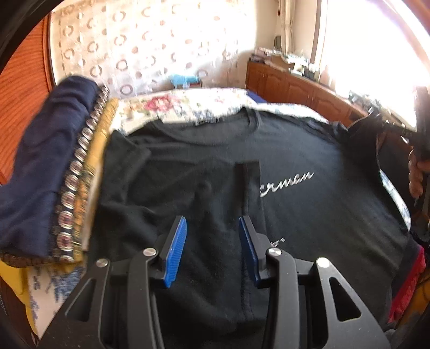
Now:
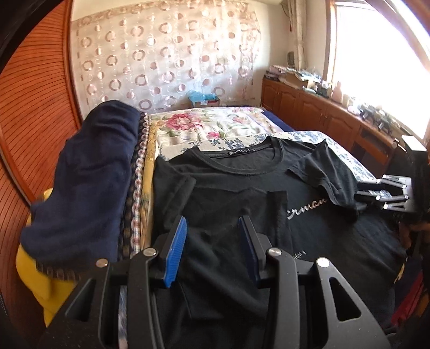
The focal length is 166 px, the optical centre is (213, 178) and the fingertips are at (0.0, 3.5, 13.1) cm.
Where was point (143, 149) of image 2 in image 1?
[93, 120]
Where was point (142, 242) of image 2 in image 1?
[77, 222]
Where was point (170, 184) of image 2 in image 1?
[120, 157]
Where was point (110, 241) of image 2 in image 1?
[40, 220]
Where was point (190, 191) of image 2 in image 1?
[140, 164]
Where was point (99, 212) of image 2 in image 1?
[36, 189]
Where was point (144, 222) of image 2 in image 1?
[84, 200]
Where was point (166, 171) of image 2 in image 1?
[119, 143]
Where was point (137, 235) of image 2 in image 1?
[71, 213]
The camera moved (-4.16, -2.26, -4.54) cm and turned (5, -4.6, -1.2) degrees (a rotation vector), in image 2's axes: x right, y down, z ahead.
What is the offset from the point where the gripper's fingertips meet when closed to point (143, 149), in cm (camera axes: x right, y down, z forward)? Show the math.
Same point in image 1: (93, 120)
Lens distortion: too large to triangulate
Depth by eye ≈ 24.6 cm
Right of the camera ≈ -11.2 cm
Down from the camera ≈ -4.6 cm
From the fingertips = (right, down, depth) − fingertips = (-11.2, -4.6, 24.6) − (0.0, 3.5, 13.1) = (-11.2, -8.1, 11.5) cm
Would closing now pinch that exact spot? no
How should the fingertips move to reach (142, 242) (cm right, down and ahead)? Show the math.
Same point in image 1: (77, 222)
Lens distortion: too large to triangulate
Depth by eye ≈ 16.7 cm
Right of the camera ≈ -8.1 cm
Down from the camera ≈ 7.4 cm
From the fingertips = (right, down, depth) − fingertips = (-8.1, 7.4, 16.7) − (0.0, 3.5, 13.1) = (-8.1, 3.9, 3.6) cm
Would closing now pinch that exact spot? no
